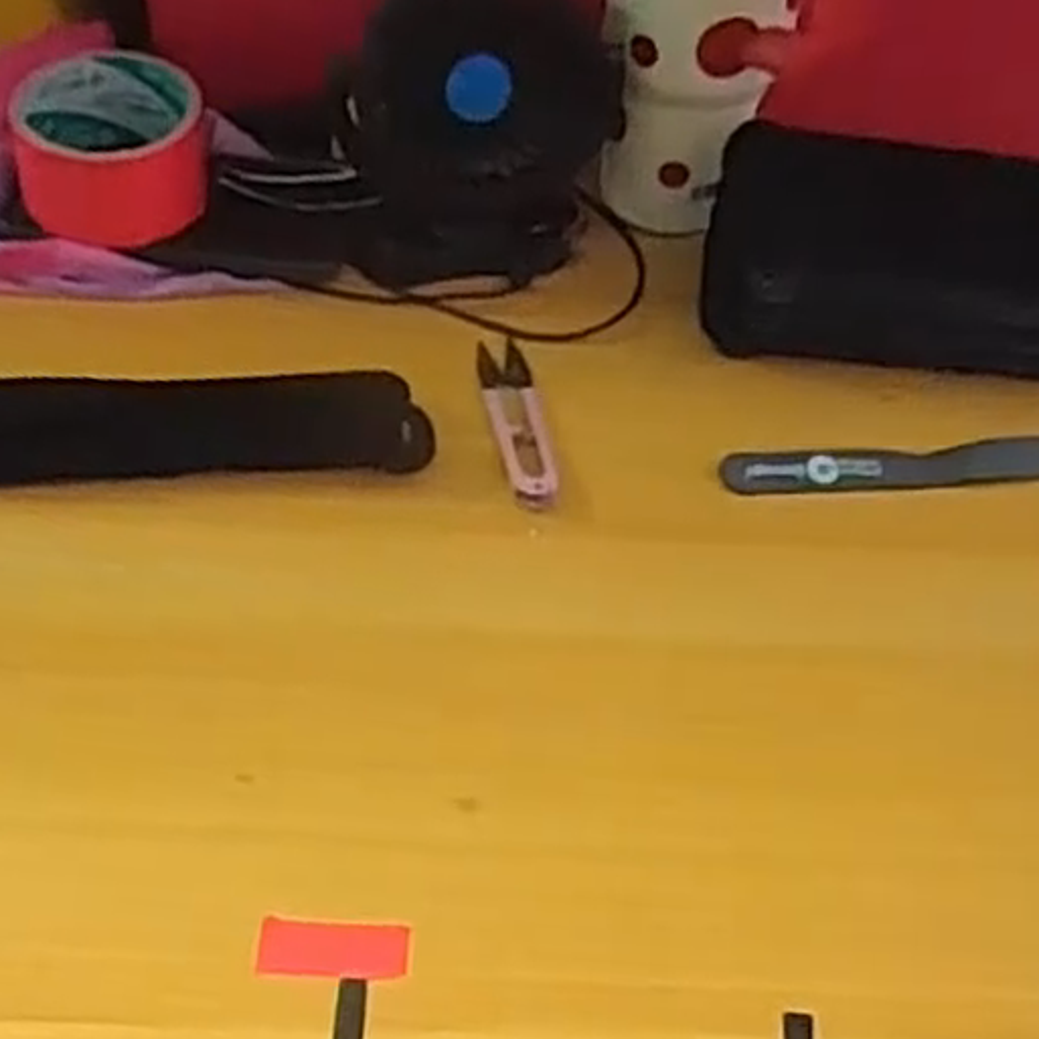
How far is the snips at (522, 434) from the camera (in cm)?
61.0
